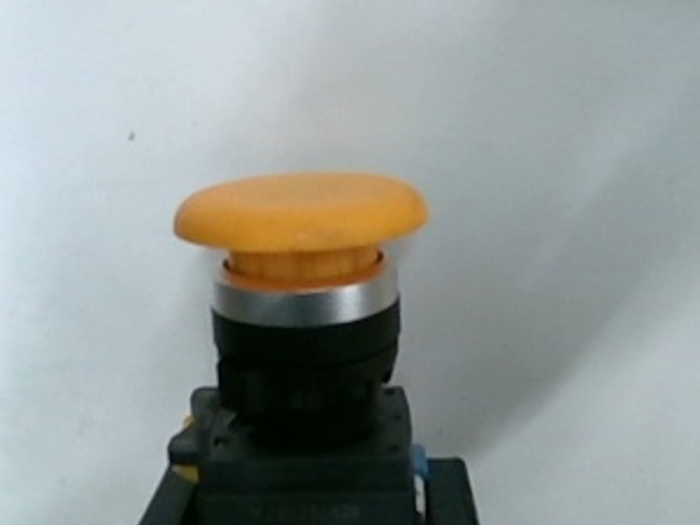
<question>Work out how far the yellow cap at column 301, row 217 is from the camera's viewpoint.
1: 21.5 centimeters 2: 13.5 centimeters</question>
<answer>2: 13.5 centimeters</answer>
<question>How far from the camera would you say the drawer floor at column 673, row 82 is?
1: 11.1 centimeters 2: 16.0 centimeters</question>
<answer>2: 16.0 centimeters</answer>
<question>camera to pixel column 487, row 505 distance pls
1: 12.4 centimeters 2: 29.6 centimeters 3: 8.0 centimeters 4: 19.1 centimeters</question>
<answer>4: 19.1 centimeters</answer>
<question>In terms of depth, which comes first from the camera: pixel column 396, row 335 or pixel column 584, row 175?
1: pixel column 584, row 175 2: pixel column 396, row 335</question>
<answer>2: pixel column 396, row 335</answer>
